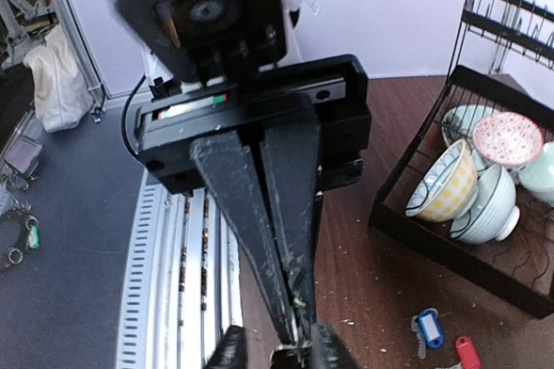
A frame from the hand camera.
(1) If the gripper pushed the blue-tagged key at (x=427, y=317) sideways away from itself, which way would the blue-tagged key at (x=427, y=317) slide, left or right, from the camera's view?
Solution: right
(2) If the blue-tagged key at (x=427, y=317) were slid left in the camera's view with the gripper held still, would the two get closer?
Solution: yes
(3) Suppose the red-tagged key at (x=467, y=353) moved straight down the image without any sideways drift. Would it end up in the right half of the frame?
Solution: yes
